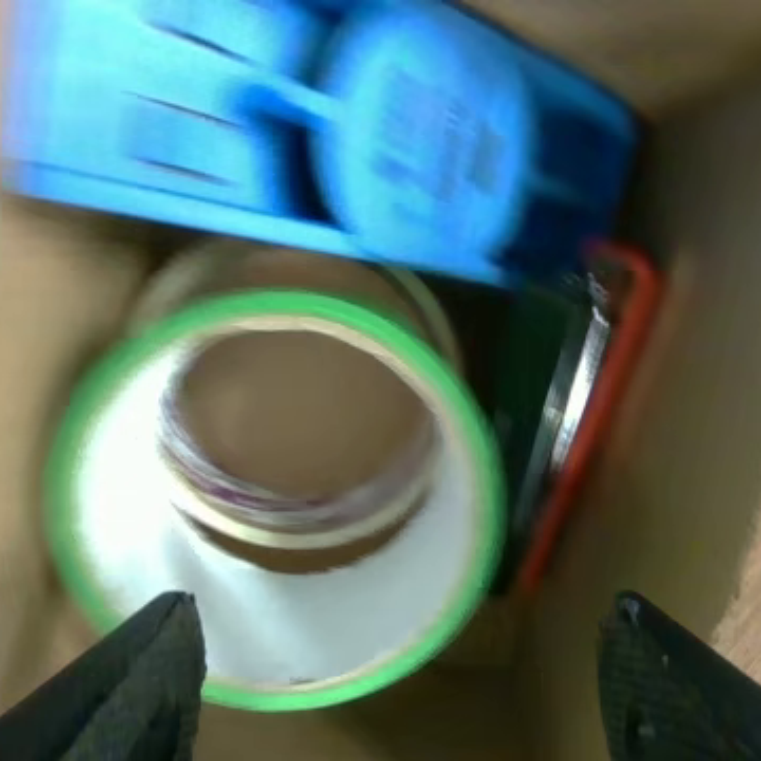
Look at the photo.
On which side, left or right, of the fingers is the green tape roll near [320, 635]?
left

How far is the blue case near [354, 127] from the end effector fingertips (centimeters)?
8.7 centimetres

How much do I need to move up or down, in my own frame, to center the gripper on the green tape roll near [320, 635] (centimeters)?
5.4 centimetres down

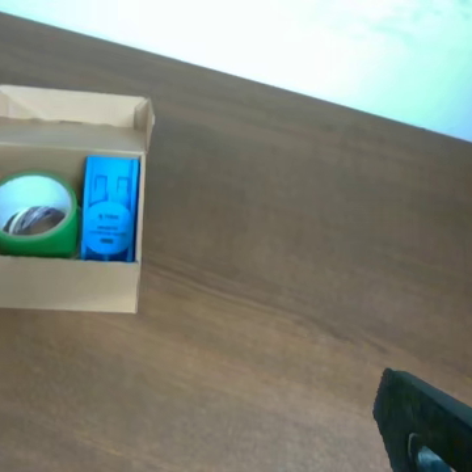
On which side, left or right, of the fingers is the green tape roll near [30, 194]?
left

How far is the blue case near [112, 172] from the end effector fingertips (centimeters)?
36.3 centimetres

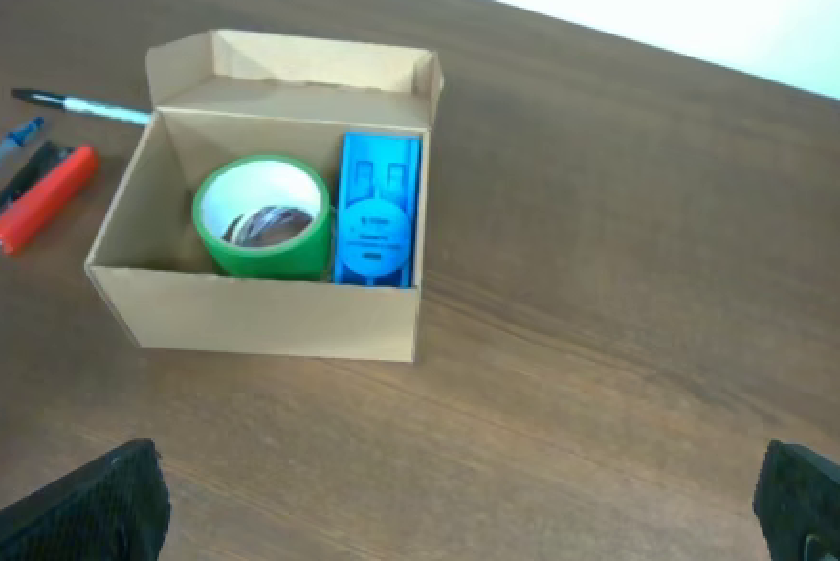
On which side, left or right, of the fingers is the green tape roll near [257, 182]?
left

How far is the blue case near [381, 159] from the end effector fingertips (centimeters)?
36.5 centimetres

